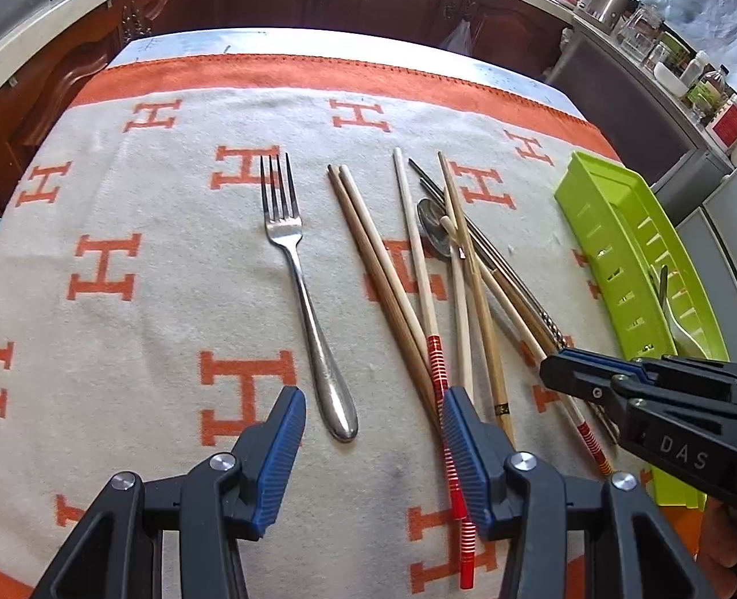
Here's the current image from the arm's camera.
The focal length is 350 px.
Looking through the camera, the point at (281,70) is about 28.2 centimeters away.
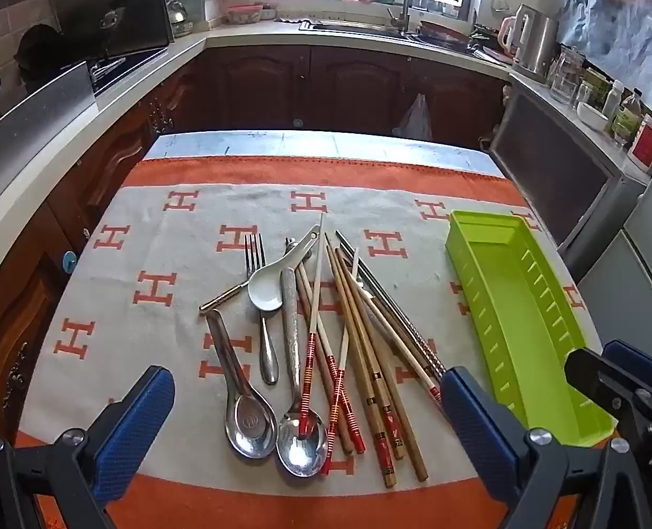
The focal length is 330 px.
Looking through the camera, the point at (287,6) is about 114.7 centimeters away.
